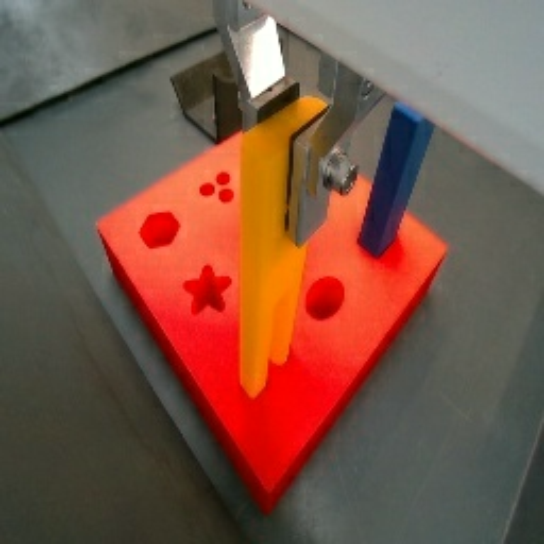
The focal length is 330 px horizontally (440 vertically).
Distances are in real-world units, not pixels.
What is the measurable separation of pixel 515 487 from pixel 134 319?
32.9cm

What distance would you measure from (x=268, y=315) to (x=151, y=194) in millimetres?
200

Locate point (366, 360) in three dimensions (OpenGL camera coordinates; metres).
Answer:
(0.074, -0.047, -0.243)

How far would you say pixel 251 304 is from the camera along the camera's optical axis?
0.163m

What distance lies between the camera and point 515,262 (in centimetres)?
36.5

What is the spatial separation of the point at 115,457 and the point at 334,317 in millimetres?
167

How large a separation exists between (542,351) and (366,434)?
19.0 cm

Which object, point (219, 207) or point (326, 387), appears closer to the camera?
point (326, 387)

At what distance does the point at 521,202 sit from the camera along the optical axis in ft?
1.371

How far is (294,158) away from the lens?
121 millimetres

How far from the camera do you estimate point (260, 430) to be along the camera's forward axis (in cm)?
21.4

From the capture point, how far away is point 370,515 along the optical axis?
0.236 metres

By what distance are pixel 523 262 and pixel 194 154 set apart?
1.321 ft

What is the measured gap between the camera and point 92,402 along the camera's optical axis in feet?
0.715

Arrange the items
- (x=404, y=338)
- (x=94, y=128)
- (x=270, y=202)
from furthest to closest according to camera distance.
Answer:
(x=94, y=128)
(x=404, y=338)
(x=270, y=202)

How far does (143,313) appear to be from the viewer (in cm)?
29.0

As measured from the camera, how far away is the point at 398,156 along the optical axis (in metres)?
0.236

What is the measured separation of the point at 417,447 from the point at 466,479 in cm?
3.7

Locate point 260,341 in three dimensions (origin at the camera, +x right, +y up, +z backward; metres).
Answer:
(-0.003, -0.027, -0.180)

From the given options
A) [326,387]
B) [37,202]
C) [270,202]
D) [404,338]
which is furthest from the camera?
[37,202]

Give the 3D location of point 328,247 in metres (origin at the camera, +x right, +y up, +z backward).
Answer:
(0.055, 0.018, -0.296)

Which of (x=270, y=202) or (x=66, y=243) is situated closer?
(x=270, y=202)
